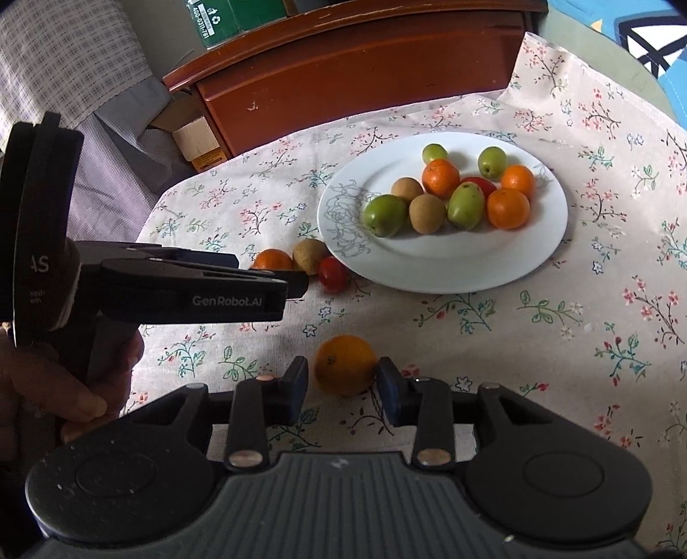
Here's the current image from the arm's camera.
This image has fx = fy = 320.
est. distance the white plate at pixel x=451, y=261 to the floral cloth at pixel x=588, y=334: 0.104m.
required jaw opening for the green fruit at pixel x=385, y=214: 0.033m.
spatial distance the green fruit at pixel x=385, y=214 to the red fruit at pixel x=480, y=181: 0.084m.
depth order the floral cloth vs the green fruit at pixel x=385, y=214 - farther: The green fruit.
the red fruit at pixel x=480, y=181 depth value: 0.222m.
